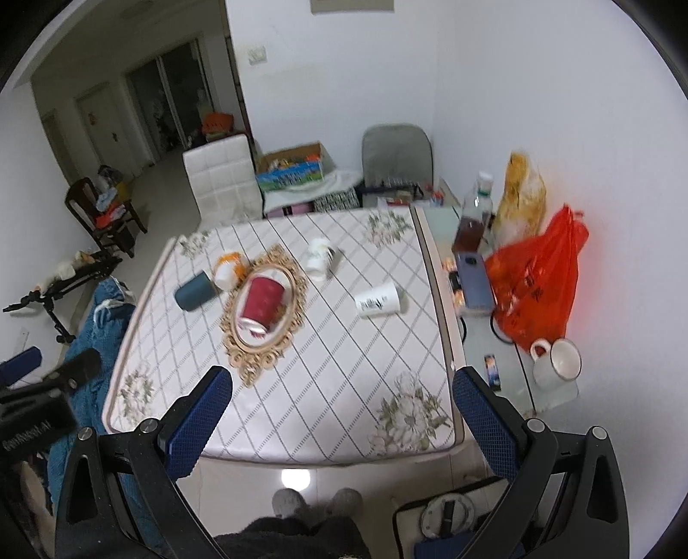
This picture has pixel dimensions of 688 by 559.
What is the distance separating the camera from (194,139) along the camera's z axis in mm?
3260

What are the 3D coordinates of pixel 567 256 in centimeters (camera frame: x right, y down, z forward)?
(43.7, -6.9, 37.6)

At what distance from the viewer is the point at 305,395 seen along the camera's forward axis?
0.500m

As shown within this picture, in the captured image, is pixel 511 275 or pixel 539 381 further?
pixel 511 275

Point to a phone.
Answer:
[473,279]

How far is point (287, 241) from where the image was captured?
77.4 centimetres

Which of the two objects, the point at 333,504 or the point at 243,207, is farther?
the point at 243,207

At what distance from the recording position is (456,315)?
0.578 metres

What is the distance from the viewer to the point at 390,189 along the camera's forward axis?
1.376 meters

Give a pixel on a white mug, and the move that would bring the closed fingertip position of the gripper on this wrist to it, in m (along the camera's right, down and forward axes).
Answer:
(556, 363), offset (0.448, 0.113, 0.281)

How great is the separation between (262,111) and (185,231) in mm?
1483

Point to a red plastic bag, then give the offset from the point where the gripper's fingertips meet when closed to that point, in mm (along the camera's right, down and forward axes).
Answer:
(537,287), offset (395, -45, 307)

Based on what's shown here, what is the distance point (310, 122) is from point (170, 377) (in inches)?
53.68

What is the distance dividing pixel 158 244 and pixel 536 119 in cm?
279.1

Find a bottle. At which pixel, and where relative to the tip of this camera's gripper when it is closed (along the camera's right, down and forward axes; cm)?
(473,215), offset (32.8, -22.9, 46.5)

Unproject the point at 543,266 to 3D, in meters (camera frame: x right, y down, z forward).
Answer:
(0.401, -0.051, 0.421)

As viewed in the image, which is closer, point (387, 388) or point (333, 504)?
point (387, 388)

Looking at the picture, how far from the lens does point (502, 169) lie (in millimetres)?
685

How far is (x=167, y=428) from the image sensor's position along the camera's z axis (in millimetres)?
63

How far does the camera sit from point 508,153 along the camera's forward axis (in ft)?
2.046

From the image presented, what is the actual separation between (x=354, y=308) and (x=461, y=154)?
0.870 m
